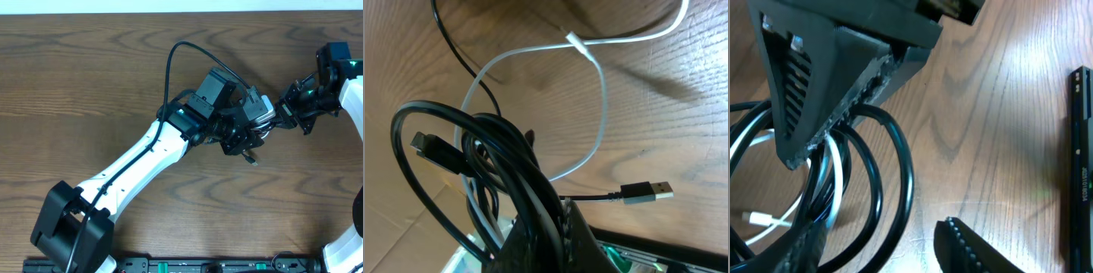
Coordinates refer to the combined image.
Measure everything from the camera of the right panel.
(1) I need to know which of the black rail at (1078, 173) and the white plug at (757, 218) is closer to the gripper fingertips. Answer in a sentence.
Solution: Weighing the black rail at (1078, 173) against the white plug at (757, 218), the one closer to the hand is the white plug.
